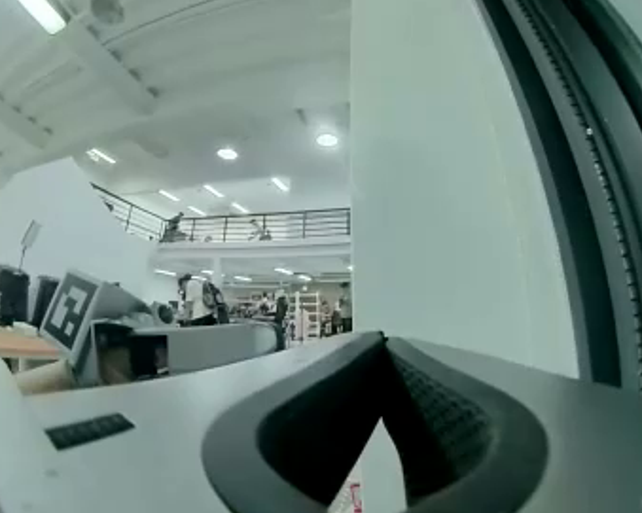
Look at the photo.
point 584,156 depth value ... 217 millimeters.
closer one (point 364,284, point 328,8) ... Point 364,284.
point 601,59 distance from lens ... 194 millimeters.
depth reading for point 283,265 ... 4092 millimeters.
measured distance point 364,284 to point 584,156 ... 295 millimeters.
point 396,201 distance from lens ... 325 millimeters.
